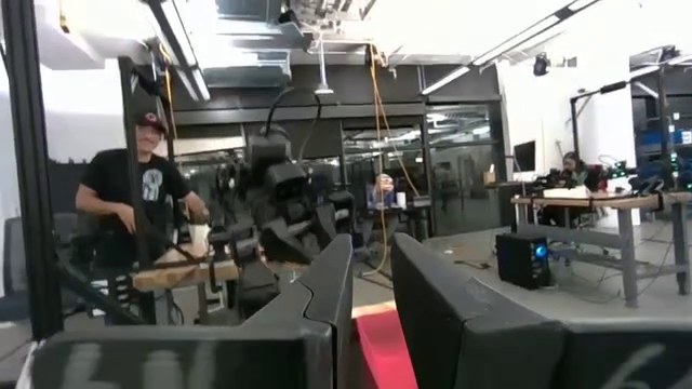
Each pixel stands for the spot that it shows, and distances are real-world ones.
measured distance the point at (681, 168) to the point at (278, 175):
4.15 m.
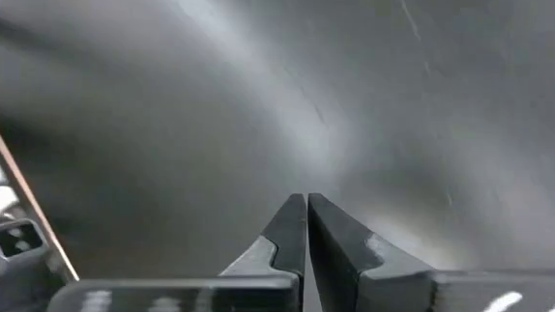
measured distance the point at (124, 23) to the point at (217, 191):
0.22 m.
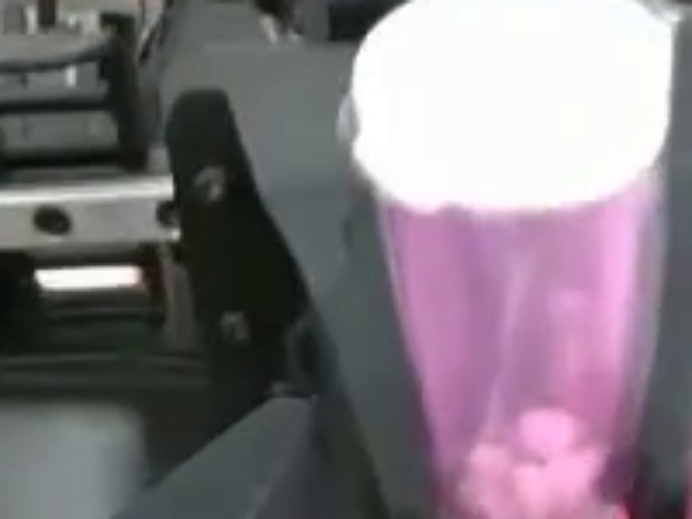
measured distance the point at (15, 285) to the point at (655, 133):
0.14 m.
